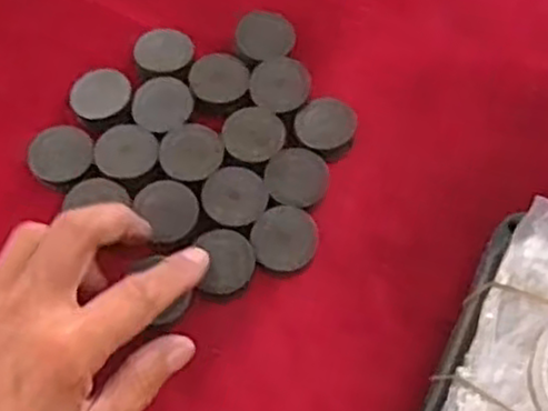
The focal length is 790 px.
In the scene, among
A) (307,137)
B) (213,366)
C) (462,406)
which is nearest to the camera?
(462,406)

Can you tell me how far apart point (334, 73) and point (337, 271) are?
12.0 cm

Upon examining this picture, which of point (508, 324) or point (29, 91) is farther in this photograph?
point (29, 91)

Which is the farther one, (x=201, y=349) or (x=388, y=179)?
(x=388, y=179)

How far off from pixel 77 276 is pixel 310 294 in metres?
0.116

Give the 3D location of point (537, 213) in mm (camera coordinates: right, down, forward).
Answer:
(122, 4, 365)

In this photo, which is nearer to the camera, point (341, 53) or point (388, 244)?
point (388, 244)

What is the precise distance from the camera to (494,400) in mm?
346

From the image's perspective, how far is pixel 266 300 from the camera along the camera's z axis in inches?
15.31

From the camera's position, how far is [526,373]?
0.346m

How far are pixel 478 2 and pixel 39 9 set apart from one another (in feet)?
0.852

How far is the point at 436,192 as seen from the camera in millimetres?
422

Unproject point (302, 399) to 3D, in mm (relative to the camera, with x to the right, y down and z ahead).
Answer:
(14, 91, 375)

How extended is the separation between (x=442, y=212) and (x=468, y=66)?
0.309ft

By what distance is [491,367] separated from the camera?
351mm

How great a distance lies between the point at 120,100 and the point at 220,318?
13.2cm

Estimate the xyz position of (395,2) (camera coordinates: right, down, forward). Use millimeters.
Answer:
(73, -123, 471)

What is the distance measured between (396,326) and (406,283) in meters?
0.023

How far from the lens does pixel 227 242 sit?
0.390 meters

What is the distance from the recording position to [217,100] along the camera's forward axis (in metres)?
0.423

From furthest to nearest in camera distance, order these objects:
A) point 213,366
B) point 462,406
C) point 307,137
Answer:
point 307,137
point 213,366
point 462,406

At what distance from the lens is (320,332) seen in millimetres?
385

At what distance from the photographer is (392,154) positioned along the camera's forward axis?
16.99 inches
